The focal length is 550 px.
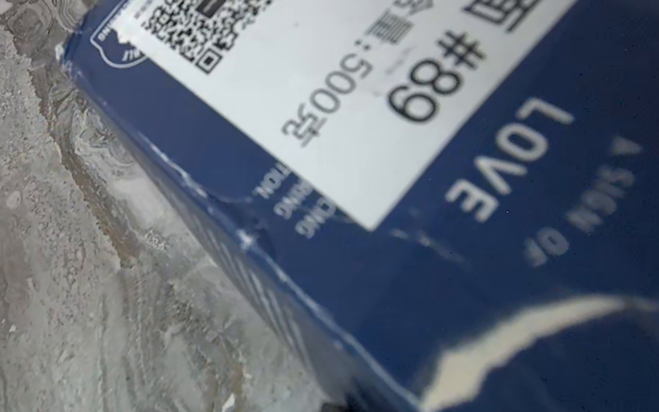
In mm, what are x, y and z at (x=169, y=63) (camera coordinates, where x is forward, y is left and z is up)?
(98, 29, 25)

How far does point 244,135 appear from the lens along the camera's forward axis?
0.089 meters

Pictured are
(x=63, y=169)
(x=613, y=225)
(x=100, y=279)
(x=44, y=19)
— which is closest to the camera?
(x=613, y=225)

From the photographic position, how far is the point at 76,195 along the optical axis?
0.864 feet

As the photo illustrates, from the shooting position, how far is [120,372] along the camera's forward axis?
22.0 cm

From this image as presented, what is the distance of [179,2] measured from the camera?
104mm

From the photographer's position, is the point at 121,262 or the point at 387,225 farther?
the point at 121,262

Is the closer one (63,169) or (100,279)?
(100,279)

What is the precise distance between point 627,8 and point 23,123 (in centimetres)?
30.4

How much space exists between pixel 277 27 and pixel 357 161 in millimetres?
29

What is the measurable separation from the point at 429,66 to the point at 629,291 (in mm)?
35

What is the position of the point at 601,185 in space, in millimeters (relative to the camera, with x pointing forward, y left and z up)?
(78, -29, 3)

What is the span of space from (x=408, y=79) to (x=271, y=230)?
2.9 centimetres

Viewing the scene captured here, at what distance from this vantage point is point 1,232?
26.3 centimetres

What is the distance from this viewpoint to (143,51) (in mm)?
100

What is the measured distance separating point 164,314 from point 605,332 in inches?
7.34

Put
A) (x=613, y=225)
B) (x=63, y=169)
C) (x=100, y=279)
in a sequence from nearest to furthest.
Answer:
1. (x=613, y=225)
2. (x=100, y=279)
3. (x=63, y=169)

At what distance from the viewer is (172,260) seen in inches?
9.36

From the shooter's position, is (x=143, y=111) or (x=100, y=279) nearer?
(x=143, y=111)

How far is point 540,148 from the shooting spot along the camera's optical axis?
0.081 metres

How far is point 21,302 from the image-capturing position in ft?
0.797

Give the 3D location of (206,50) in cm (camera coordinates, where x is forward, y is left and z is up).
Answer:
(9.8, 2.2, 2.6)

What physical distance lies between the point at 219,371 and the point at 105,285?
6.6 centimetres
